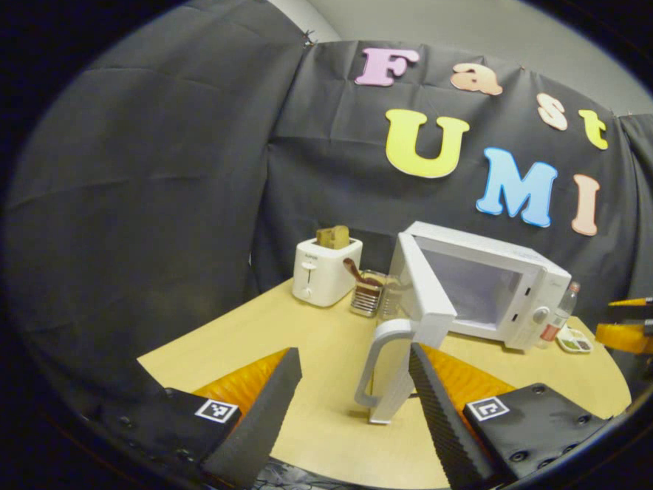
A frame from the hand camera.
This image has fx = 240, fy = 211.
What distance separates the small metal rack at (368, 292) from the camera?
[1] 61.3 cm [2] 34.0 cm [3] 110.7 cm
[1]
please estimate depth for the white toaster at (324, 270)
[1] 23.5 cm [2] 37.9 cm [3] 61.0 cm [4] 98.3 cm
[3]
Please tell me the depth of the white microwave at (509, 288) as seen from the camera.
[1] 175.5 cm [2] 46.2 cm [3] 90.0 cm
[2]
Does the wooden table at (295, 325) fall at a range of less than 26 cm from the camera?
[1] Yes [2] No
[2]
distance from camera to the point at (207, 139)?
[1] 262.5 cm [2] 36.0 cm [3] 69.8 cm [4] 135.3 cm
[3]
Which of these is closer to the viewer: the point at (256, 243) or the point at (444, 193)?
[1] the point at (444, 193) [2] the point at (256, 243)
[1]
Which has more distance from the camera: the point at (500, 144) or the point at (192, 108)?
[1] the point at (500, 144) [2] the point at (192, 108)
[1]
